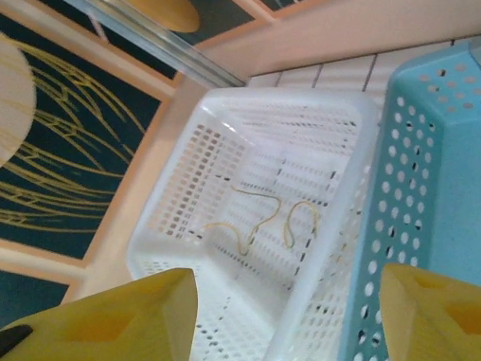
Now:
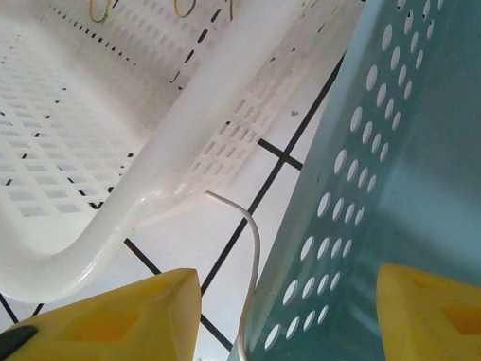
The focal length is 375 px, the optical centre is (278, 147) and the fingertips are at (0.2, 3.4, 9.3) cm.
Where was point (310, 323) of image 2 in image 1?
out of view
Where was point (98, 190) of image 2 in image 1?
out of view
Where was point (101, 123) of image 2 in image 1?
[251, 321]
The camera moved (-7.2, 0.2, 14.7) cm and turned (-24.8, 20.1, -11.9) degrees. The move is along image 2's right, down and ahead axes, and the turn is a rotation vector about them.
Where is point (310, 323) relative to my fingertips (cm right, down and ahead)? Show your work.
In image 1: out of view, so can't triangulate
Depth ≈ 14.8 cm
Right of the camera = (x − centre x) × depth ÷ focal length = (310 − 278) × 14.8 ÷ 375 = 1.3 cm
Down from the camera = (y − centre y) × depth ÷ focal length = (323 − 147) × 14.8 ÷ 375 = 6.9 cm
From the fingertips = (right, down, depth) − fingertips = (1.3, 6.9, 14.8) − (0.2, 3.4, 9.3) = (1.1, 3.5, 5.5) cm
Between the fingers? no
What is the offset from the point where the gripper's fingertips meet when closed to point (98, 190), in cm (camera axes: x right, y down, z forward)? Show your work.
In image 1: out of view, so can't triangulate
Depth ≈ 18.1 cm
Right of the camera = (x − centre x) × depth ÷ focal length = (98 − 278) × 18.1 ÷ 375 = -8.7 cm
Down from the camera = (y − centre y) × depth ÷ focal length = (190 − 147) × 18.1 ÷ 375 = 2.1 cm
From the fingertips = (right, down, depth) − fingertips = (-8.7, 2.1, 18.1) − (0.2, 3.4, 9.3) = (-8.9, -1.3, 8.8) cm
Between the fingers? no
